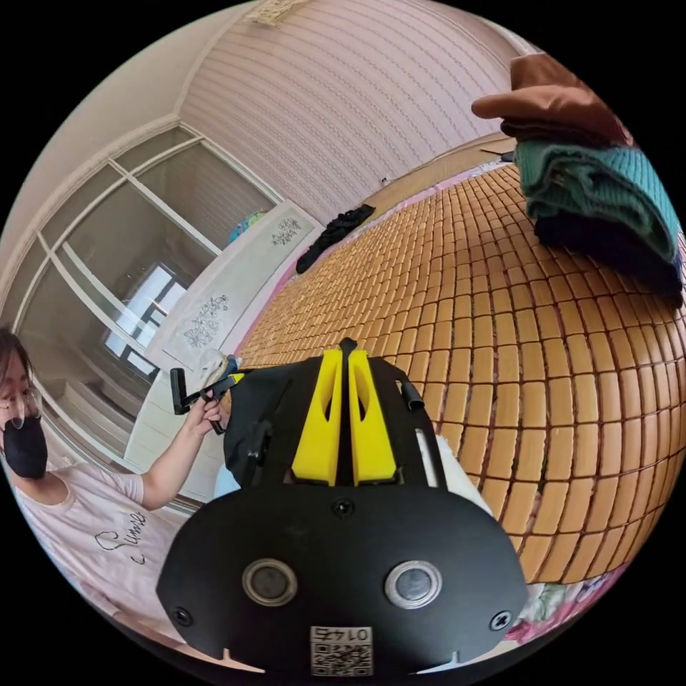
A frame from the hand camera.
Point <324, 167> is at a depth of 1.44m.
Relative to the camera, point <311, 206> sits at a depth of 1.87m.
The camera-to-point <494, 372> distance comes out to 0.18m.
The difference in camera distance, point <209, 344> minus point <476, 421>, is 1.17m.
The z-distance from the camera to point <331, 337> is 0.49m.
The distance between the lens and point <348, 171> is 1.42m.
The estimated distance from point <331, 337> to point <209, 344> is 1.28m.
